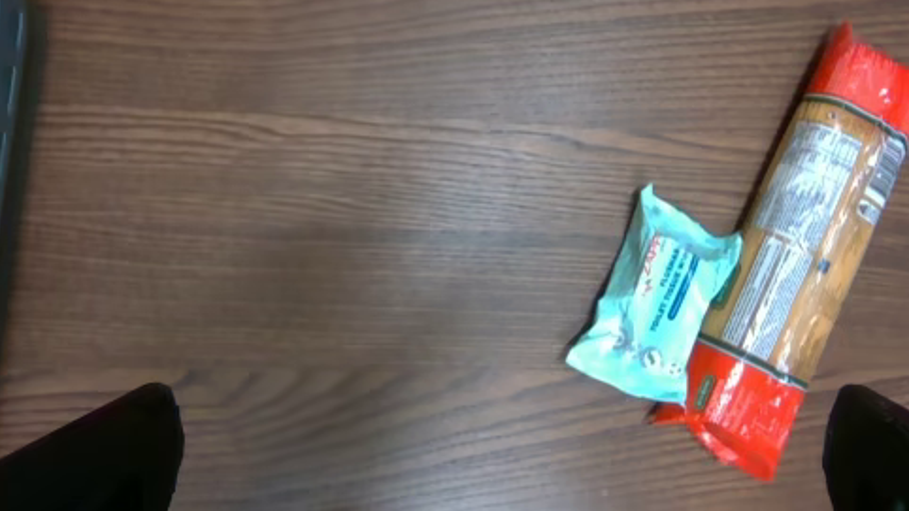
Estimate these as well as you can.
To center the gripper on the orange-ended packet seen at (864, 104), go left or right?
Right
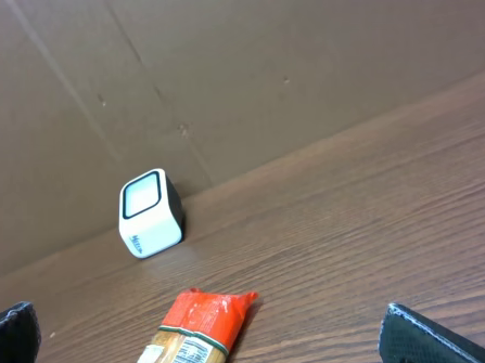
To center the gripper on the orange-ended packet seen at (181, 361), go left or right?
Left
